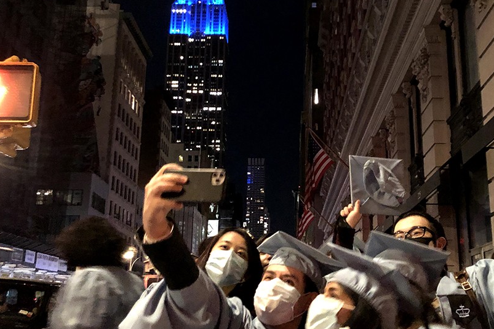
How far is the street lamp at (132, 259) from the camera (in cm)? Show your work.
Opposite edges: (124, 263), (138, 250)
True size ≈ 15.3 cm
Size in the image = √((138 − 124)² + (263 − 250)²) = 19 px
Focal length ≈ 560 px
Depth = focal length × true size / size in the image = 560 × 15.3 / 19 = 450.9 cm
